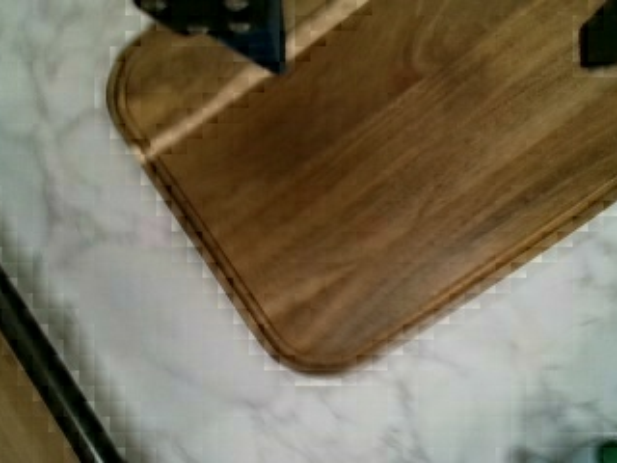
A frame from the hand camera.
1. Find the depth of the point at 0,307. I need it in metres.
0.381 meters
2. depth of the surface at 240,299
I need it in metres.
0.441 meters
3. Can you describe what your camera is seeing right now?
I'm looking down at a brown wooden board with rounded corners and a groove along its edge, lying on a white, marble-patterned surface with grey veins. Dark parts that look like my gripper's show at the top and right edges. A dark strip crosses the lower-left corner, and the picture is rather blurry.
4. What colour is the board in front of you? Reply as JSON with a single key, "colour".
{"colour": "brown"}
5. Work out how far the surface at 461,126 is from the camera's viewpoint. I need it in metres.
0.431 meters
6. What is the depth value of the tray at 396,191 in metres?
0.433 meters
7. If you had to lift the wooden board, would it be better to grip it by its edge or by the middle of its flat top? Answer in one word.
Edge
